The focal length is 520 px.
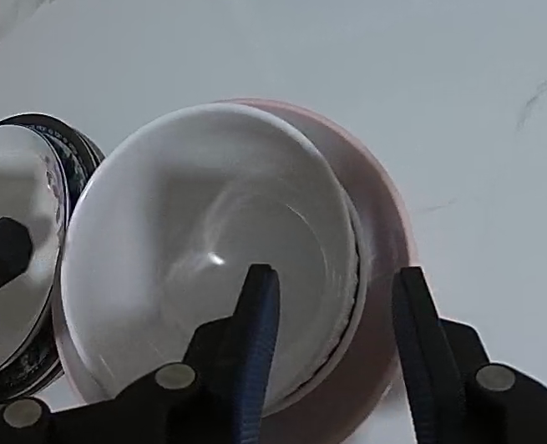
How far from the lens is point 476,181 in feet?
0.814

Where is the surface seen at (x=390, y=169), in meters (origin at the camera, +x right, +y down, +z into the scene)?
(0.062, -0.028, 0.266)

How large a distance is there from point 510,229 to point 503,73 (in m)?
0.093

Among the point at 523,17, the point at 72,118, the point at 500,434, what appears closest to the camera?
the point at 500,434

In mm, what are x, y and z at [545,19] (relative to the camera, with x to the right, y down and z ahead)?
(166, -120, 263)

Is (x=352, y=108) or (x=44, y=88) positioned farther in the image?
(x=44, y=88)

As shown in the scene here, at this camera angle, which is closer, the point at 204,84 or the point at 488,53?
the point at 488,53

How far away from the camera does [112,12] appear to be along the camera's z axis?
15.17 inches

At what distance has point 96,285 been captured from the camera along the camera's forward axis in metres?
0.194

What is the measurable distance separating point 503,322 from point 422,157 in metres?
0.097

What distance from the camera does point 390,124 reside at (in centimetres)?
27.4

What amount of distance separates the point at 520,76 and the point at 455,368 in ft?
0.754

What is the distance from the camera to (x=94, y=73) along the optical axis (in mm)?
364

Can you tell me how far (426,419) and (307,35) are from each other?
0.279 metres

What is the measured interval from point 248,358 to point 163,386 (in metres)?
0.016

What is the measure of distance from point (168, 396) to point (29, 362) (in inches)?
8.68

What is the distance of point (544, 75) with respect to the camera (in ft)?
0.829

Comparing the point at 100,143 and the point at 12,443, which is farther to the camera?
the point at 100,143

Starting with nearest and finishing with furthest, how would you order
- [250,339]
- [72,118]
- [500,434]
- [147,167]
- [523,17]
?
[500,434] < [250,339] < [147,167] < [523,17] < [72,118]

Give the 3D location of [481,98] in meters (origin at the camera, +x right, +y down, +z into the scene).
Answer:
(0.115, -0.067, 0.262)

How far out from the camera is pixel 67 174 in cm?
28.7

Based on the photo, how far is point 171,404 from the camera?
77mm

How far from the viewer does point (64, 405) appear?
275 mm
